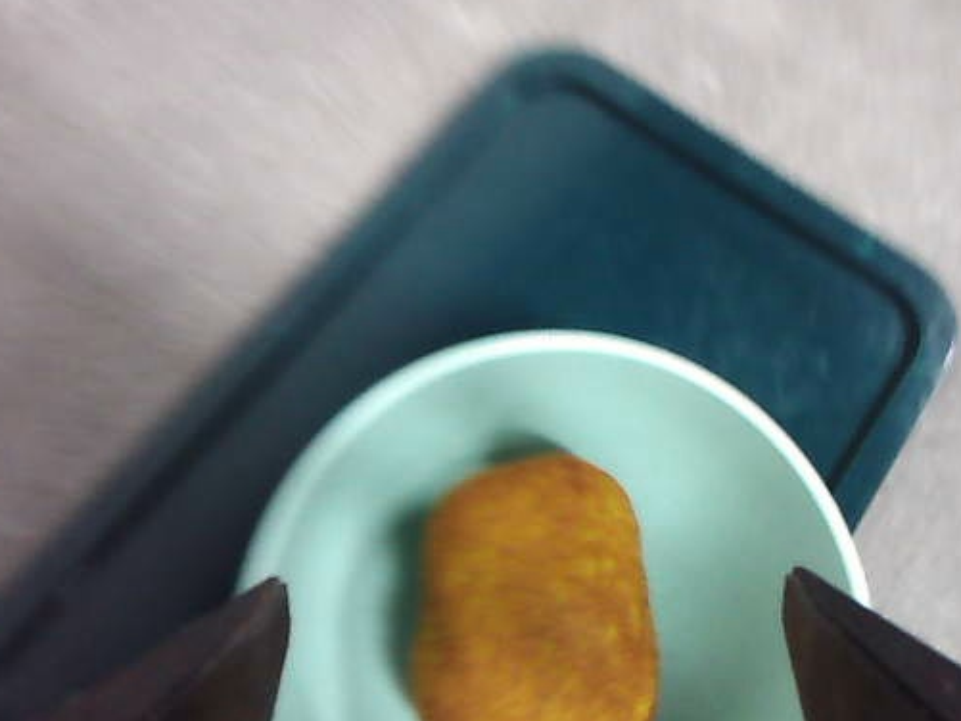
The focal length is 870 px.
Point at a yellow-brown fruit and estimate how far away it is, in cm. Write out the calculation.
Location: (536, 624)
Opposite edges: (419, 621), (653, 621)
Apparent span = 653 - 419 = 234 px
Real span ≈ 5.1 cm
Distance from the camera = focal length * real span / apparent span = 870 * 5.1 / 234 = 19.0 cm
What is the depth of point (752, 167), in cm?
27.2
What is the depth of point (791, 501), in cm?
19.1
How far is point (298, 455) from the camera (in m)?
0.234
